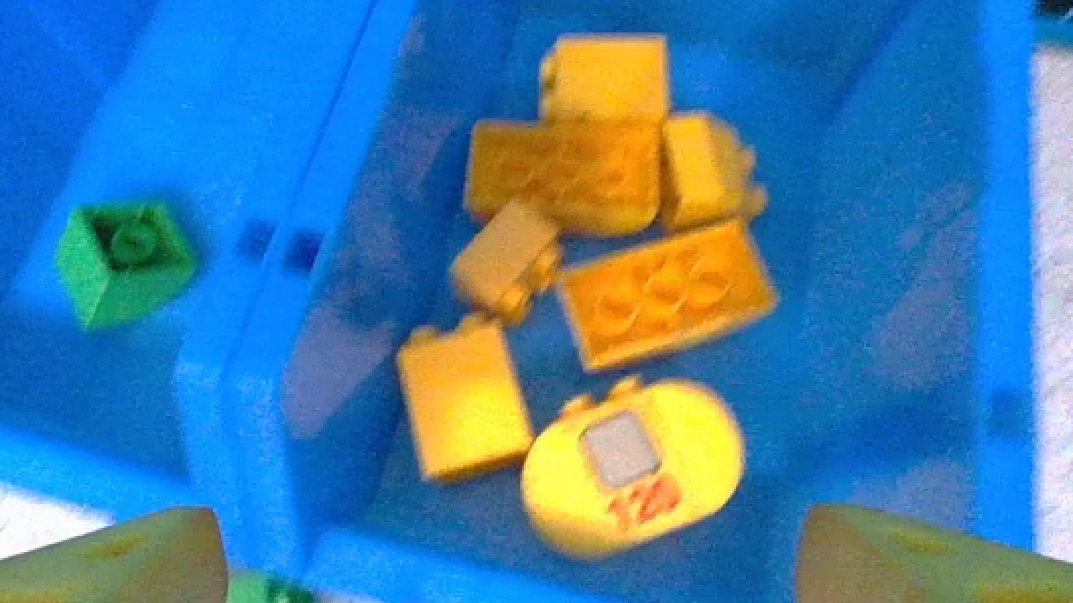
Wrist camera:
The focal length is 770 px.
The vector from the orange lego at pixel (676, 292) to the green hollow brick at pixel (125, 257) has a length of seven inches.
